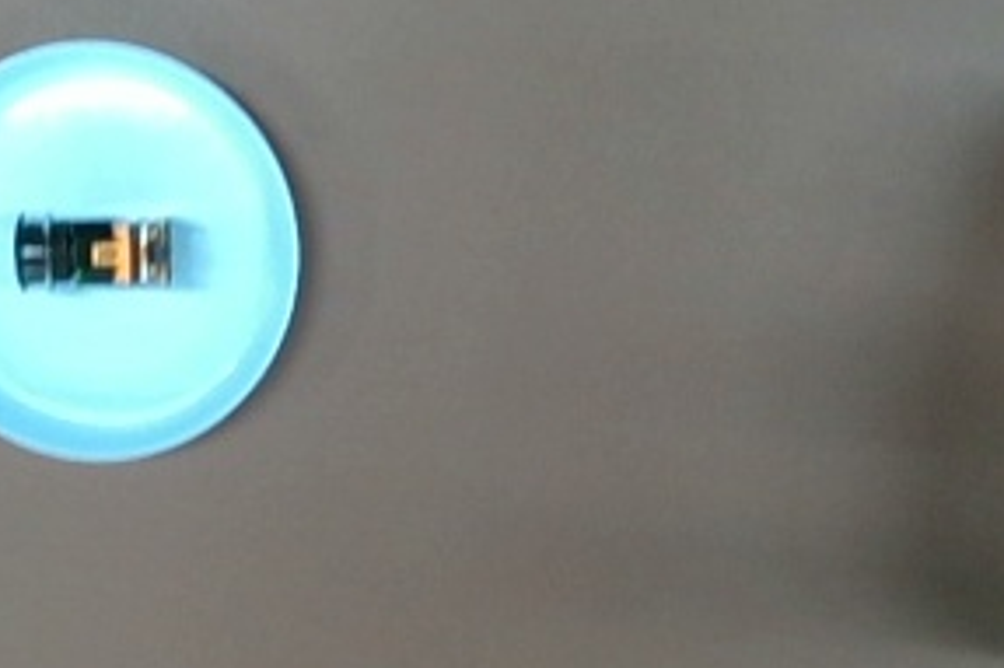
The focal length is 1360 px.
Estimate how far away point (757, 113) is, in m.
0.585
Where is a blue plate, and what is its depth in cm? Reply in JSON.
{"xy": [68, 127], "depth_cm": 60.4}
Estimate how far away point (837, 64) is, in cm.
57.9
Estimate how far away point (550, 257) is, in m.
0.603
